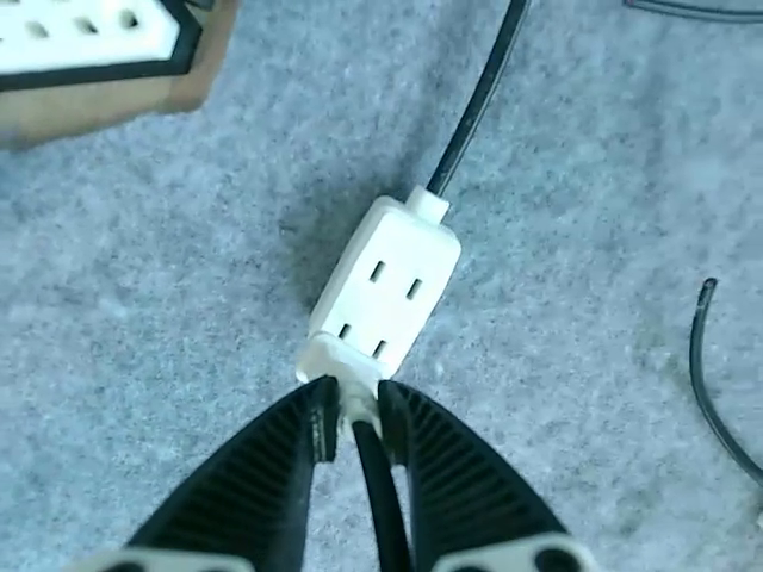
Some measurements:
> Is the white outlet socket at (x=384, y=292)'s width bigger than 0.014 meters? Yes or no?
Yes.
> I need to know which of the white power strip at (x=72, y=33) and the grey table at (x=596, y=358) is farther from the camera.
grey table
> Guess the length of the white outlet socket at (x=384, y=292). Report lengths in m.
0.048
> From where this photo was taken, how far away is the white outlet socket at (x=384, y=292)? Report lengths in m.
0.147
